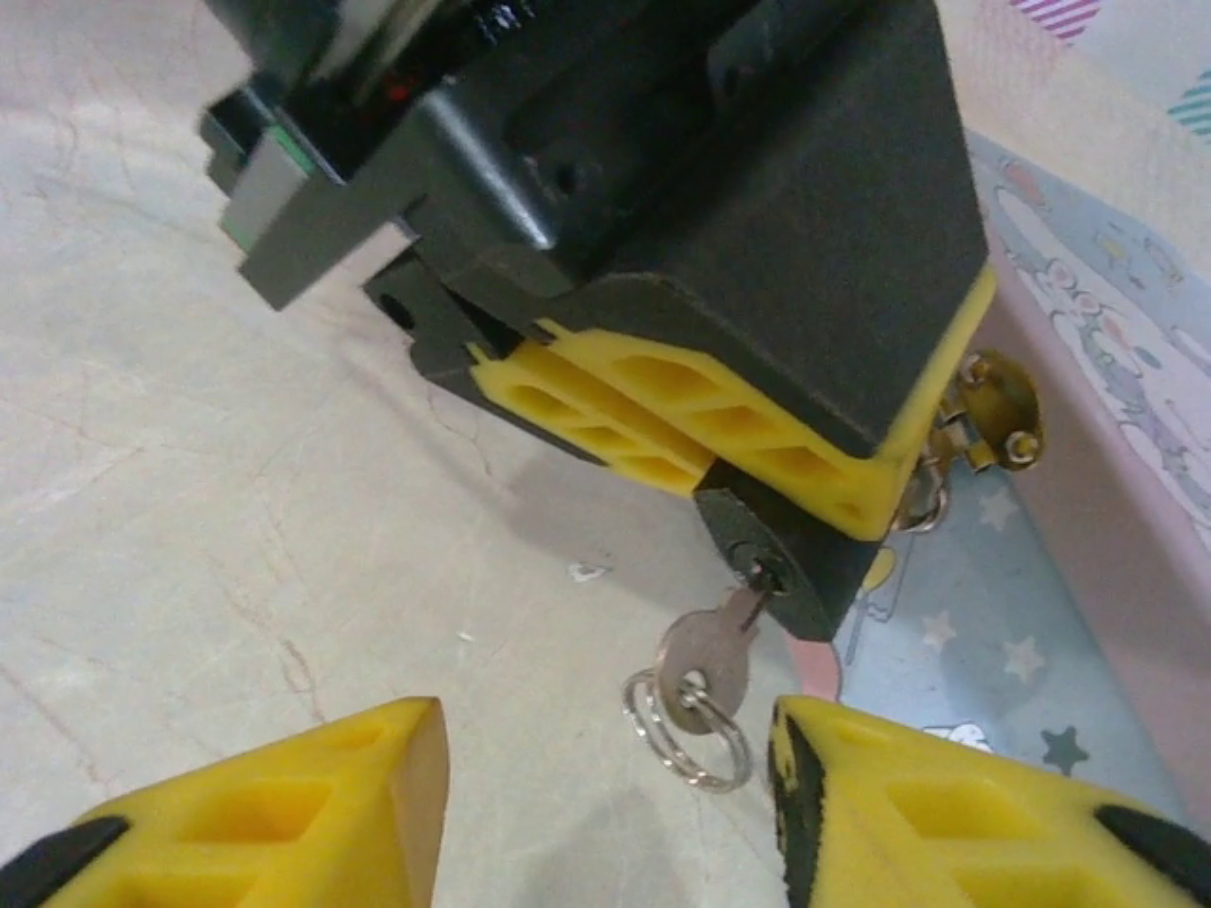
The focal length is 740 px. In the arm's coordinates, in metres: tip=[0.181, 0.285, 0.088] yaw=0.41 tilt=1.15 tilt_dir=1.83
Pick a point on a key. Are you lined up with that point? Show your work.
Key: at (716, 640)
Spot straight below the gripper: (501, 847)
Offset right in the image ≈ 0.015 m
Offset up in the image ≈ 0.013 m
Image right, in the arm's axes = (cos(yaw), sin(yaw)) = (cos(0.41), sin(0.41)) = (0.917, 0.399)
Image up, in the arm's axes = (-sin(yaw), cos(yaw)) = (-0.399, 0.917)
Move = offset right × image right + offset up × image up = 0.015 × (0.917, 0.399) + 0.013 × (-0.399, 0.917) = (0.009, 0.018) m
New position = tip + move = (0.181, 0.285) + (0.009, 0.018) = (0.190, 0.303) m
Length of the move = √(0.009² + 0.018²) = 0.02012 m
Lined up (within 0.02 m)? 0.02012 ≥ 0.02, so no
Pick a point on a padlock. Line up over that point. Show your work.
Padlock: at (791, 553)
Spot straight below the gripper: (501, 847)
Offset right in the image ≈ 0.019 m
Offset up in the image ≈ 0.019 m
Image right, in the arm's axes = (cos(yaw), sin(yaw)) = (cos(0.41), sin(0.41)) = (0.917, 0.399)
Image up, in the arm's axes = (-sin(yaw), cos(yaw)) = (-0.399, 0.917)
Move = offset right × image right + offset up × image up = 0.019 × (0.917, 0.399) + 0.019 × (-0.399, 0.917) = (0.010, 0.025) m
New position = tip + move = (0.181, 0.285) + (0.010, 0.025) = (0.191, 0.310) m
Length of the move = √(0.010² + 0.025²) = 0.027 m
Lined up already (within 0.02 m)? 0.027 ≥ 0.02, so no
